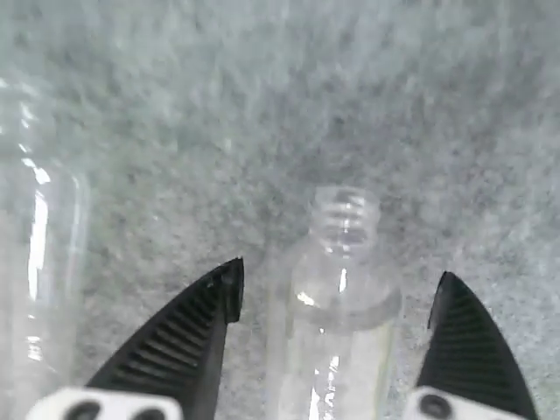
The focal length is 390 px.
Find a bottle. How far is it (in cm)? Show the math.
Position in the image: (335, 302)
Edge pixels: (269, 302), (400, 304)
Size in the image = sqrt((400 - 269)^2 + (304 - 302)^2) = 131 px
Physical size ≈ 5.0 cm
Distance from the camera = focal length * physical size / size in the image = 390 * 5.0 / 131 = 14.9 cm
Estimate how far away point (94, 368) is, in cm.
15.9
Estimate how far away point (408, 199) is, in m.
0.13
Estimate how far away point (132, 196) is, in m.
0.13
